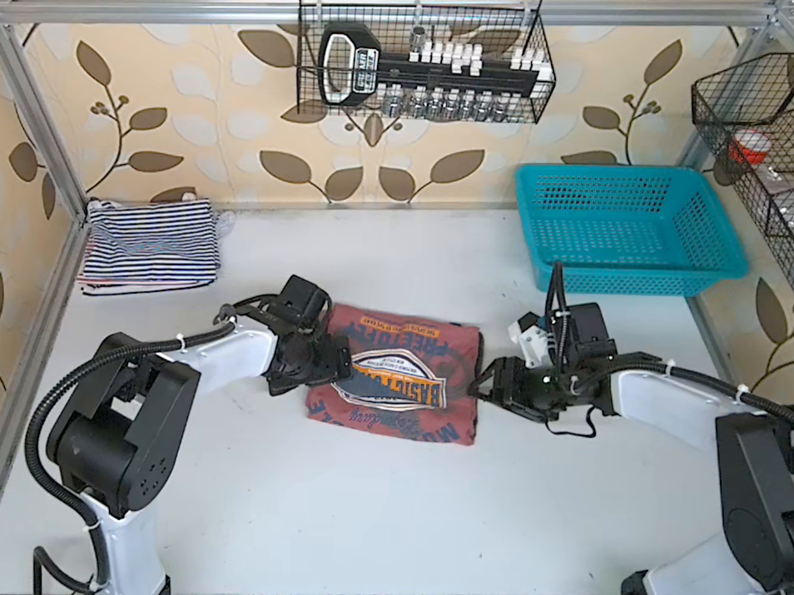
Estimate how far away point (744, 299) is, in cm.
102.0
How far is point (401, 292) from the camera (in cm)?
108.3
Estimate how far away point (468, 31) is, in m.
0.95
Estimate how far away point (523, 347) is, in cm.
87.6
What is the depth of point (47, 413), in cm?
46.6
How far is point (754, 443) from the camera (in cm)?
47.4
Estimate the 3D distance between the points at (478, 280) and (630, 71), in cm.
43.5
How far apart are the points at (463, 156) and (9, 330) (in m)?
0.86
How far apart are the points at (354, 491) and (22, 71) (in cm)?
86.1
